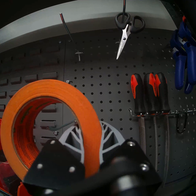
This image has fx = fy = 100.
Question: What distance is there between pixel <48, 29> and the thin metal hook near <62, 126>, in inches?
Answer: Looks like 21 in.

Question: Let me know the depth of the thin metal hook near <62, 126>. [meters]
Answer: Approximately 0.27 m.

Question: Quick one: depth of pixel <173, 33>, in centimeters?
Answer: It's 23 cm away.

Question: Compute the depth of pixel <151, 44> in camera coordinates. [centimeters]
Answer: The camera is 28 cm from pixel <151, 44>.

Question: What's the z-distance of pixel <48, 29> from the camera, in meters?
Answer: 0.46 m, roughly.

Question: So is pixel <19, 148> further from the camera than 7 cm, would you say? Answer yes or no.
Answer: yes

